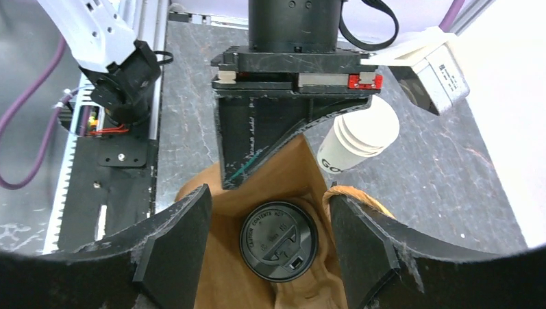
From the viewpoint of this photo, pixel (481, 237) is 56.6 cm away.
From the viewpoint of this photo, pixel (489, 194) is 61.8 cm away.
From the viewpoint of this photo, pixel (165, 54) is 54.6 cm away.
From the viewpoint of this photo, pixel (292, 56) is 16.1 cm away.
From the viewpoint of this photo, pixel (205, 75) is 56.9 cm away.
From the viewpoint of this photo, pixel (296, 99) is 19.3 cm away.
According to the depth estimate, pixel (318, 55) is 16.2 cm from the camera.
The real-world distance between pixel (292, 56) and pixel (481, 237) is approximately 60.4 cm.
